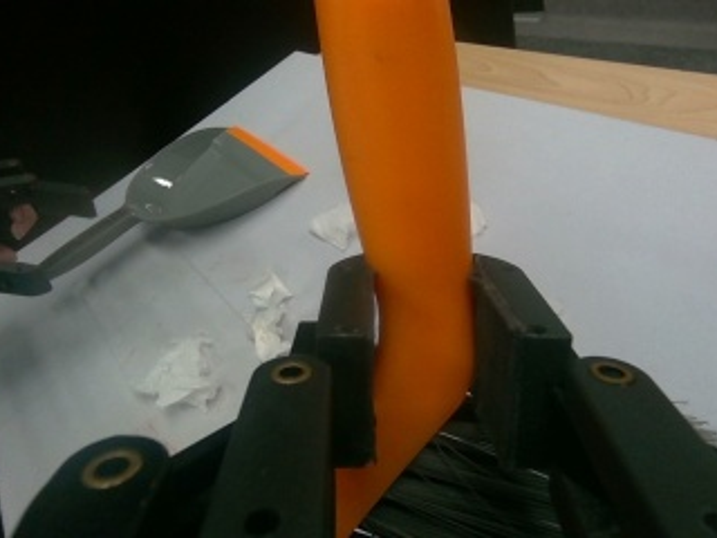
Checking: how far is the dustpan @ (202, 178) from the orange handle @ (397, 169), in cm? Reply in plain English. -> The straight-line distance between the dustpan @ (202, 178) and the orange handle @ (397, 169) is 48.4 cm.
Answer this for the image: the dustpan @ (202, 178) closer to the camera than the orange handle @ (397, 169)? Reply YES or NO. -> NO.
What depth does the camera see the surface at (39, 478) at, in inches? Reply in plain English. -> From the viewpoint of this photo, the surface at (39, 478) is 13.3 in away.
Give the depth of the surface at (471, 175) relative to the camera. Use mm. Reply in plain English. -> Seen from the camera, the surface at (471, 175) lies at a depth of 375 mm.
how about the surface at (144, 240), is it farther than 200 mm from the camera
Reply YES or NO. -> YES.
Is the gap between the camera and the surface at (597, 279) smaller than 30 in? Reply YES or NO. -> YES.
